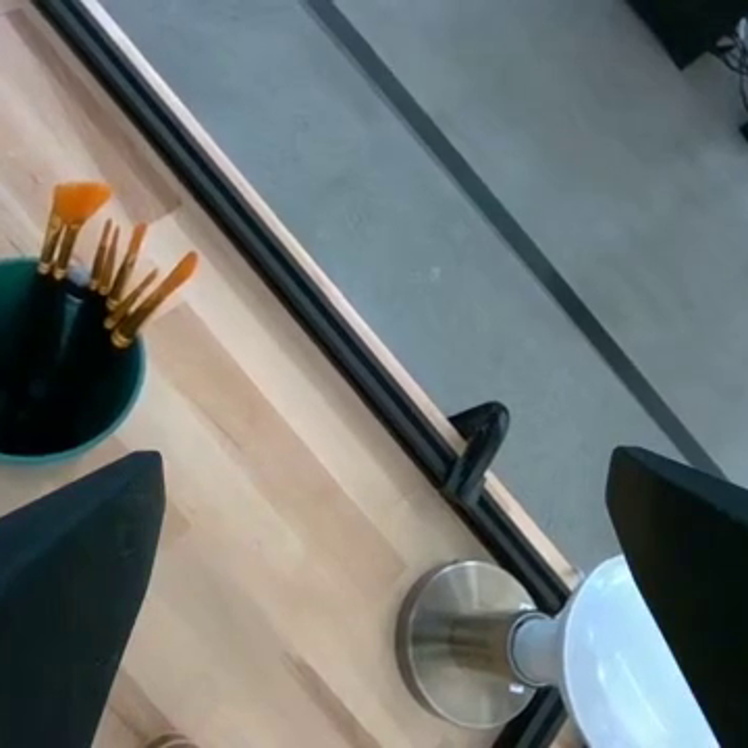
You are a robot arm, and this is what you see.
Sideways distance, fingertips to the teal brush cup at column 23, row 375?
About 16.0 cm left, I think.
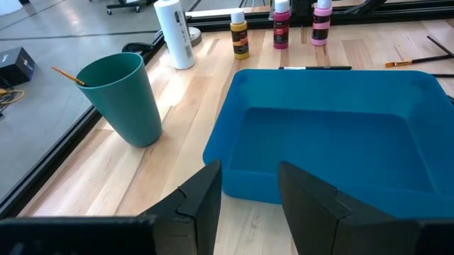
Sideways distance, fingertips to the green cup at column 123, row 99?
About 14.4 cm left, I think.
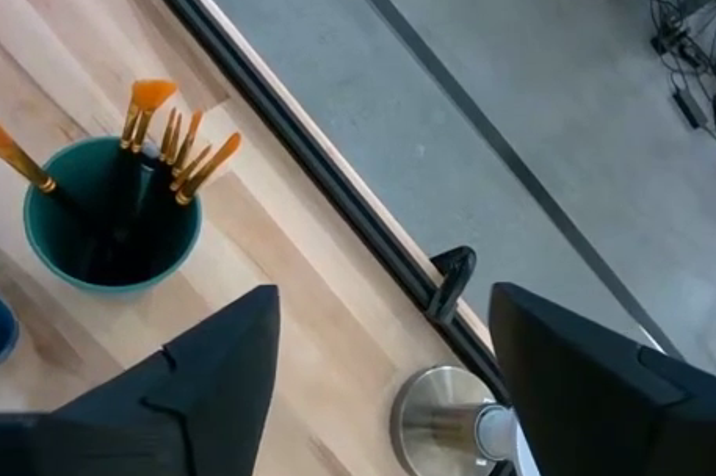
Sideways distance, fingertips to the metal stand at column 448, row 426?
About 6.7 cm right, I think.
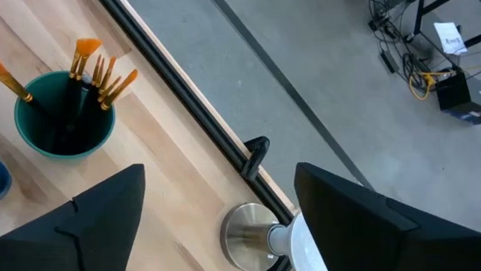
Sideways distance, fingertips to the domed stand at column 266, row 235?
About 7.5 cm right, I think.
